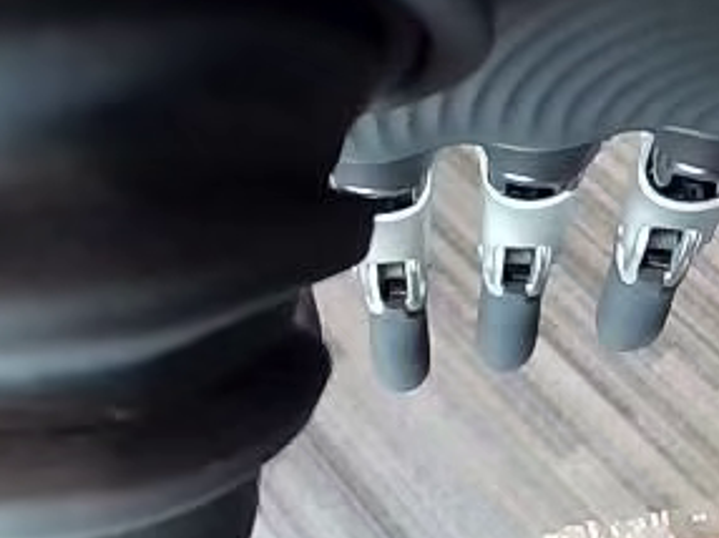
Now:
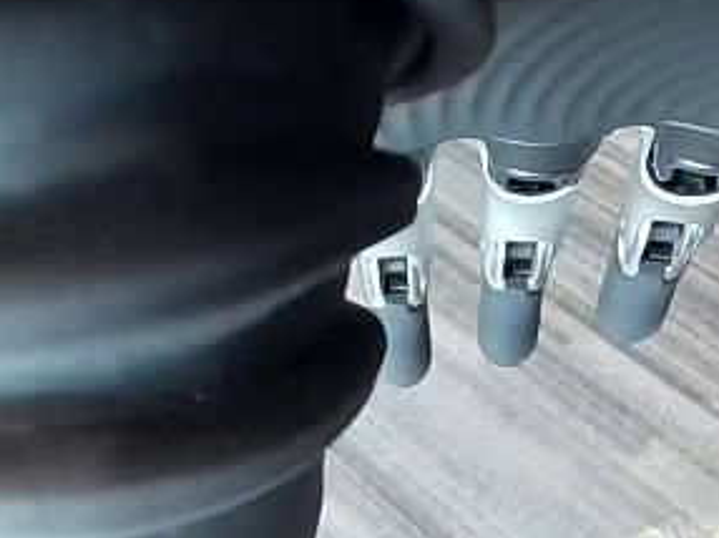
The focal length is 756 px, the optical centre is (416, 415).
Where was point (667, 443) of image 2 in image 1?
[592, 451]
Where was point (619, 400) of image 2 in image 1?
[554, 406]
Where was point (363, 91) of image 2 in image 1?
on the gripper
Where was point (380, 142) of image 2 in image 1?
on the gripper
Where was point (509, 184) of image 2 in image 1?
on the gripper
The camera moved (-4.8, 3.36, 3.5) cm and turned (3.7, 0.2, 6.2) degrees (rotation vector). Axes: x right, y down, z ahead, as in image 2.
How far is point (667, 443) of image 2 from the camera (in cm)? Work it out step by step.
Match in image 1: (592, 451)
Lens distortion: small
Corrected for the turn = (592, 451) rotated by (-3.7, -0.2, -6.2) degrees = (595, 481)
Parallax in x = 595 - 667 = -72 px
Pixels from centre = 595 - 416 = 179 px
Depth = (focal length × move right - pixels from centre × move ahead) / parallax = (756 × (-4.8) - 179 × 3.5) / (-72) = (-3628.8 - 626.5) / (-72) = -4255.3 / (-72) = 59.1 cm
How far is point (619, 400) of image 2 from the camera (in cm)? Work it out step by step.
Match in image 1: (554, 406)
Lens distortion: small
Corrected for the turn = (554, 406) rotated by (-3.7, -0.2, -6.2) degrees = (552, 440)
Parallax in x = 552 - 619 = -67 px
Pixels from centre = 552 - 416 = 136 px
Depth = (focal length × move right - pixels from centre × move ahead) / parallax = (756 × (-4.8) - 136 × 3.5) / (-67) = (-3628.8 - 476) / (-67) = -4104.8 / (-67) = 61.3 cm
